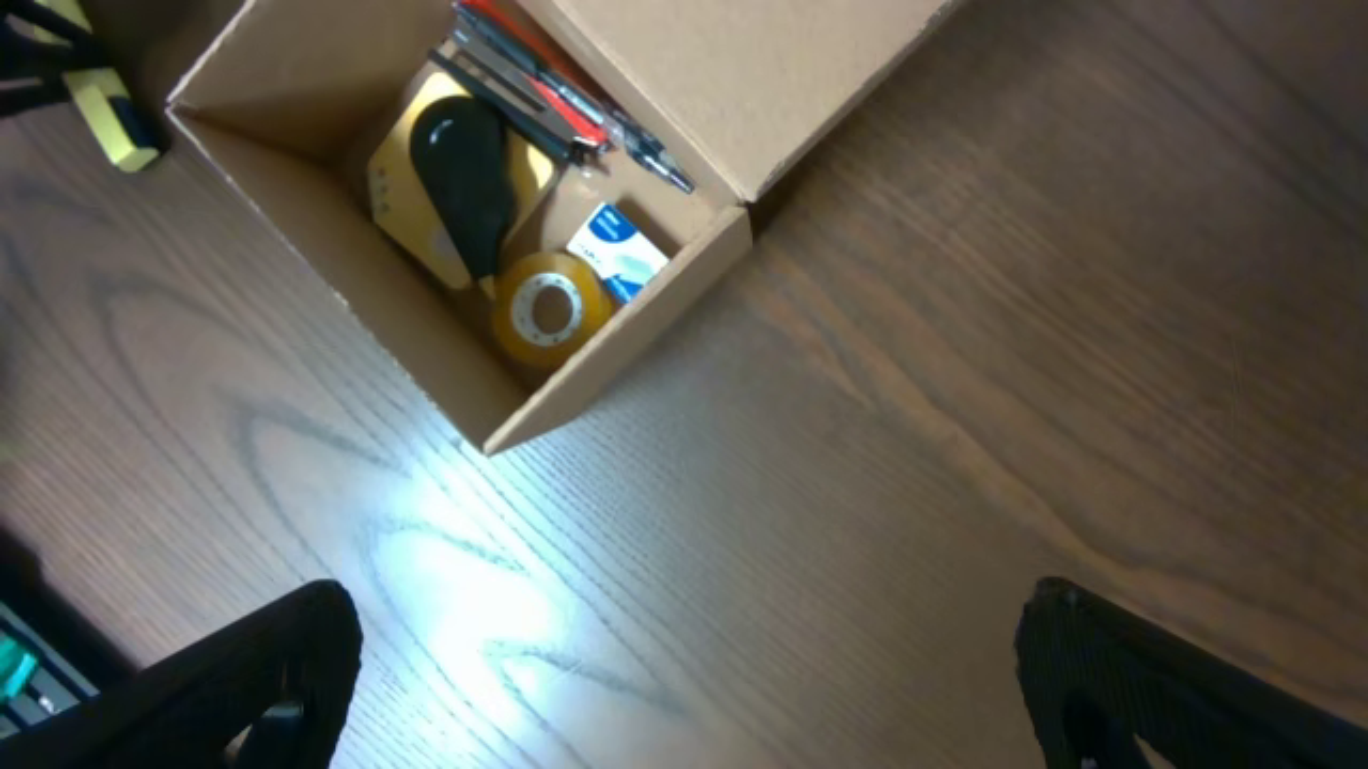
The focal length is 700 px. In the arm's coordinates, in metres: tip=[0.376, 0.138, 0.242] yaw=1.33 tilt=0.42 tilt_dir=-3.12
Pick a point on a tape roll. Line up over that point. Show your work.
Tape roll: at (548, 274)
Where the gripper would land: (738, 440)
Error right in the picture ~ -0.091 m
Error up in the picture ~ 0.080 m
Picture right, in the arm's axes = (cos(yaw), sin(yaw)) = (cos(1.33), sin(1.33)) = (0.238, 0.971)
Picture up, in the arm's axes = (-sin(yaw), cos(yaw)) = (-0.971, 0.238)
Move = error right * picture right + error up * picture up = -0.091 * (0.238, 0.971) + 0.080 * (-0.971, 0.238) = (-0.099, -0.069) m
Target = tip + move = (0.376, 0.138) + (-0.099, -0.069) = (0.277, 0.069) m
Length of the move = sqrt((-0.099)**2 + (-0.069)**2) = 0.121 m
Lined up to begin with (within 0.02 m)? 0.121 >= 0.02, so no
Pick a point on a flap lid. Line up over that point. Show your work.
Flap lid: at (753, 71)
Where the gripper would land: (738, 440)
Error right in the picture ~ 0.008 m
Error up in the picture ~ 0.137 m
Picture right, in the arm's axes = (cos(yaw), sin(yaw)) = (cos(1.33), sin(1.33)) = (0.238, 0.971)
Picture up, in the arm's axes = (-sin(yaw), cos(yaw)) = (-0.971, 0.238)
Move = error right * picture right + error up * picture up = 0.008 * (0.238, 0.971) + 0.137 * (-0.971, 0.238) = (-0.131, 0.040) m
Target = tip + move = (0.376, 0.138) + (-0.131, 0.040) = (0.245, 0.178) m
Length of the move = sqrt((-0.131)**2 + 0.040**2) = 0.137 m
Lined up to begin with (within 0.02 m)? 0.137 >= 0.02, so no
